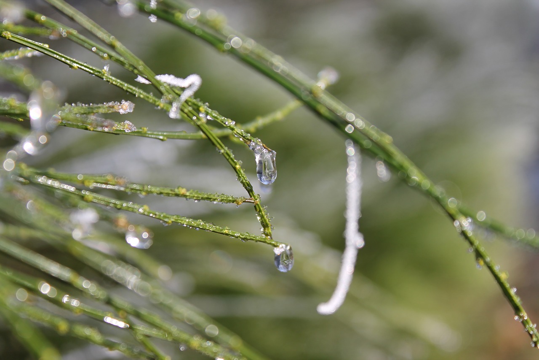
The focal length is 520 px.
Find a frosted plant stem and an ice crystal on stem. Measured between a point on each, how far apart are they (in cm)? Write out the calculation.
Frosted plant stem: pixel (141, 208), depth: about 6.8 cm
Ice crystal on stem: pixel (178, 82), depth: about 7.3 cm
Gap in the image plane: about 1.8 cm
Depth gap = 7.3 - 6.8 = 0.5 cm
Straight-line distance = sqrt(gap in the image plane^2 + depth gap^2) = sqrt(1.8^2 + 0.5^2) = 1.9 cm
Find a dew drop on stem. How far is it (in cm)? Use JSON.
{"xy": [265, 163], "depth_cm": 7.1}
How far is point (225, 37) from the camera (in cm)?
9.1
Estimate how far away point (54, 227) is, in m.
0.099
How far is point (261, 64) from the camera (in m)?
0.088
